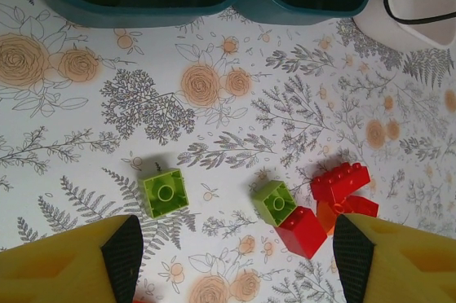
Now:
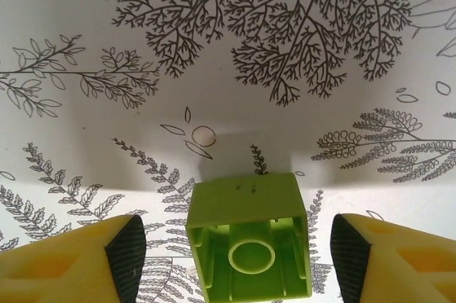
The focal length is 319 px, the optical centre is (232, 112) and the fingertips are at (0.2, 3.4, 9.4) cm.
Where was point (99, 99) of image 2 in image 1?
[97, 151]
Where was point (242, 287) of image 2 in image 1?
[165, 207]
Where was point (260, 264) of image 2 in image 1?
[169, 195]
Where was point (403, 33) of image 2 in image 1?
[194, 118]
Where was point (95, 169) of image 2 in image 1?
[93, 184]
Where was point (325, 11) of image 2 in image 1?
[171, 114]
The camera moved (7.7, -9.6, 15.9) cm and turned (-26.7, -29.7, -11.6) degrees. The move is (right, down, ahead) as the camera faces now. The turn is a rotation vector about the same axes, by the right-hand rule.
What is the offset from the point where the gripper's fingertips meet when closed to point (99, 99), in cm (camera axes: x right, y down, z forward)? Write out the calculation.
Match in image 1: (97, 151)
Lens distortion: small
Corrected for the turn = (97, 151) rotated by (26.7, 29.7, 11.6) degrees = (280, -13)
Disparity in x = 280 - 99 = 181 px
Pixels from centre = 280 - 232 = 48 px
Depth = (focal length × move right - pixels from centre × move ahead) / disparity = (319 × 7.7 - 48 × 15.9) / 181 = (2456.3 - 763.2) / 181 = 1693.1 / 181 = 9.4 cm
Right of the camera = (x - centre x) × depth / focal length = (99 - 232) × 9.4 / 319 = -3.9 cm
Down from the camera = (y - centre y) × depth / focal length = (99 - 112) × 9.4 / 319 = -0.4 cm
Offset = (right, down, depth) - fingertips = (-3.9, -0.4, 9.4) - (0.2, 3.4, 9.4) = (-4.1, -3.8, 0.0) cm
Between the fingers? no
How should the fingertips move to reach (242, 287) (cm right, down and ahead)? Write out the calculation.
Match in image 1: (165, 207)
Lens distortion: small
Corrected for the turn = (165, 207) rotated by (26.7, 29.7, 11.6) degrees = (334, 55)
Disparity in y = 55 - 287 = -232 px
Pixels from centre = 55 - 112 = -57 px
Depth = (focal length × move down - pixels from centre × move ahead) / disparity = (319 × (-9.6) - (-57) × 15.9) / (-232) = (-3062.4 - (-906.3)) / (-232) = -2156.1 / (-232) = 9.3 cm
Right of the camera = (x - centre x) × depth / focal length = (242 - 232) × 9.3 / 319 = 0.3 cm
Down from the camera = (y - centre y) × depth / focal length = (287 - 112) × 9.3 / 319 = 5.1 cm
Offset = (right, down, depth) - fingertips = (0.3, 5.1, 9.3) - (0.2, 3.4, 9.4) = (0.1, 1.7, -0.1) cm
Between the fingers? maybe
